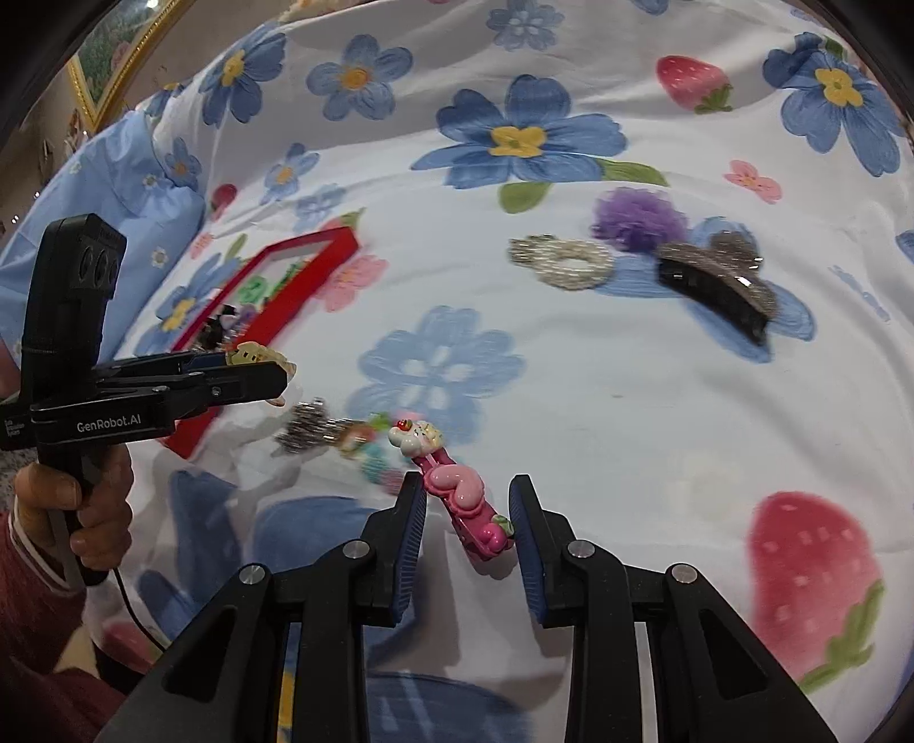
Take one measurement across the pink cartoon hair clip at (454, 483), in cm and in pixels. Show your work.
Physical size ≈ 1.6 cm
Edges: (437, 496), (474, 470)
Size in pixels = sqrt((474 - 437)^2 + (496 - 470)^2) = 45 px
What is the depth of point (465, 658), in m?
0.110
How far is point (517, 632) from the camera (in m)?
0.112
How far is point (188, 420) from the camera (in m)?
0.228
